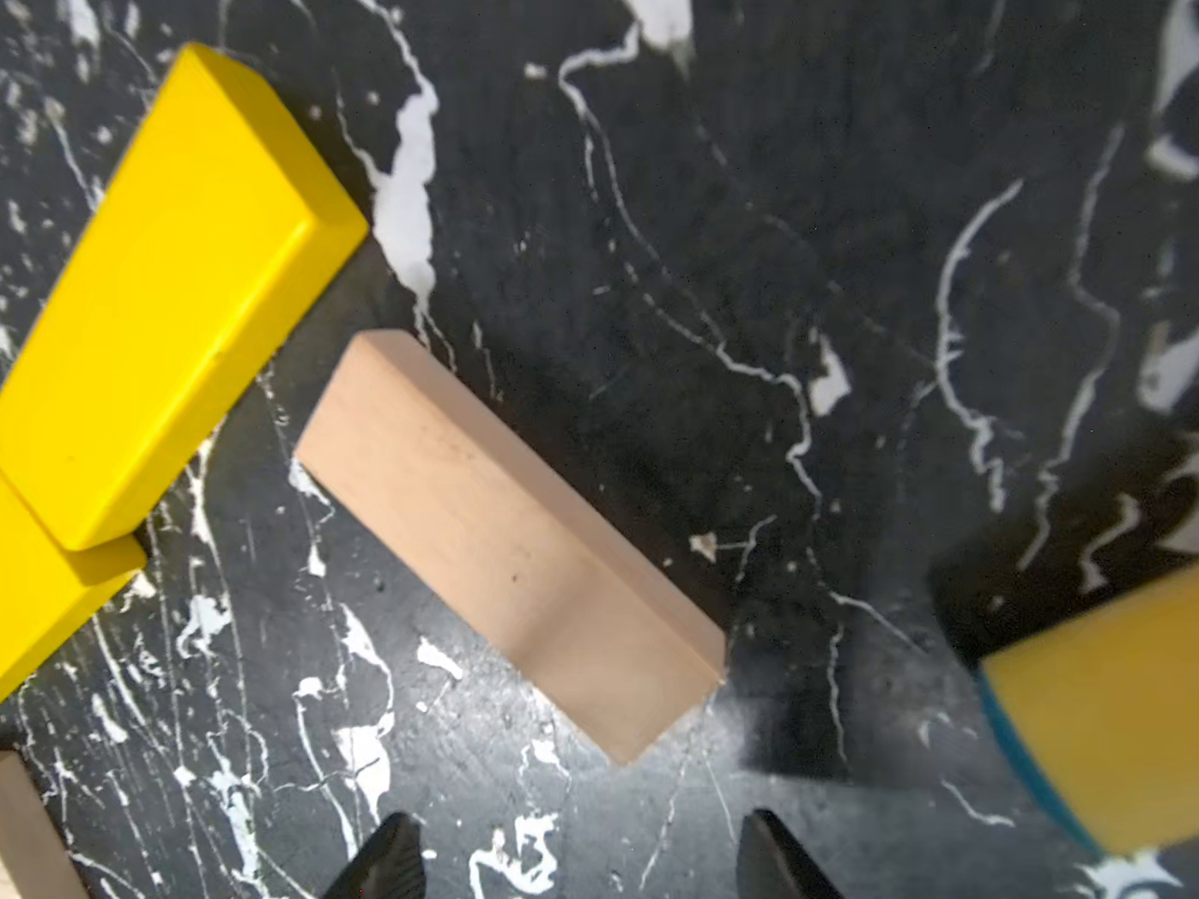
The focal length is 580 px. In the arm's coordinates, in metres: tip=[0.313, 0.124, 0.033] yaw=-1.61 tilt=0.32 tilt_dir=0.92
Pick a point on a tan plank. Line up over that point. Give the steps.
Tan plank: pixel (402, 445)
Spot straight below the gripper: (615, 753)
Error right in the image: about -0.031 m
Error up in the image: about 0.059 m
Image right, in the arm's axes = (cos(yaw), sin(yaw)) = (cos(-1.61), sin(-1.61)) = (-0.039, -0.999)
Image up, in the arm's axes = (-sin(yaw), cos(yaw)) = (0.999, -0.039)
Move = error right * image right + error up * image up = -0.031 * (-0.039, -0.999) + 0.059 * (0.999, -0.039) = (0.060, 0.029) m
New position = tip + move = (0.313, 0.124) + (0.060, 0.029) = (0.373, 0.153) m
Length of the move = sqrt(0.060^2 + 0.029^2) = 0.067 m
Lined up to begin with (within 0.02 m)? 0.067 >= 0.02, so no
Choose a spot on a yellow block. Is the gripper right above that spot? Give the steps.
Yellow block: pixel (225, 227)
Spot straight below the gripper: (615, 753)
Error right in the image: about -0.059 m
Error up in the image: about 0.089 m
Image right, in the arm's axes = (cos(yaw), sin(yaw)) = (cos(-1.61), sin(-1.61)) = (-0.039, -0.999)
Image up, in the arm's axes = (-sin(yaw), cos(yaw)) = (0.999, -0.039)
Move = error right * image right + error up * image up = -0.059 * (-0.039, -0.999) + 0.089 * (0.999, -0.039) = (0.091, 0.055) m
New position = tip + move = (0.313, 0.124) + (0.091, 0.055) = (0.404, 0.179) m
Length of the move = sqrt(0.091^2 + 0.055^2) = 0.106 m
Lined up (within 0.02 m)? 0.106 >= 0.02, so no
